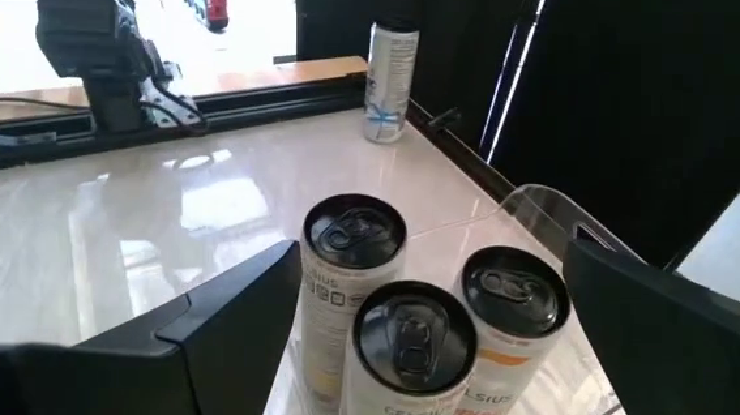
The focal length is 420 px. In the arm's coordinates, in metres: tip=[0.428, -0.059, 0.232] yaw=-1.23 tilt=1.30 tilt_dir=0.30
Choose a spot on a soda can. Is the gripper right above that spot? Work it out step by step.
Soda can: pixel (354, 235)
Where the gripper would land: (399, 406)
Offset right in the picture: about -0.024 m
Offset up in the picture: about 0.085 m
Picture right, in the arm's axes = (cos(yaw), sin(yaw)) = (cos(-1.23), sin(-1.23)) = (0.334, -0.942)
Picture up, in the arm's axes = (-sin(yaw), cos(yaw)) = (0.942, 0.334)
Move = offset right * picture right + offset up * picture up = -0.024 * (0.334, -0.942) + 0.085 * (0.942, 0.334) = (0.072, 0.051) m
Target = tip + move = (0.428, -0.059) + (0.072, 0.051) = (0.500, -0.008) m
Distance to move = sqrt(0.072^2 + 0.051^2) = 0.088 m
Lined up (within 0.02 m)? 0.088 >= 0.02, so no
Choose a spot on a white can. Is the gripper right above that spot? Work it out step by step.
White can: pixel (394, 41)
Where the gripper would land: (399, 406)
Offset right in the picture: about -0.004 m
Offset up in the picture: about 0.423 m
Picture right, in the arm's axes = (cos(yaw), sin(yaw)) = (cos(-1.23), sin(-1.23)) = (0.334, -0.942)
Picture up, in the arm's axes = (-sin(yaw), cos(yaw)) = (0.942, 0.334)
Move = offset right * picture right + offset up * picture up = -0.004 * (0.334, -0.942) + 0.423 * (0.942, 0.334) = (0.397, 0.145) m
Target = tip + move = (0.428, -0.059) + (0.397, 0.145) = (0.825, 0.086) m
Distance to move = sqrt(0.397^2 + 0.145^2) = 0.423 m
Lined up (within 0.02 m)? 0.423 >= 0.02, so no
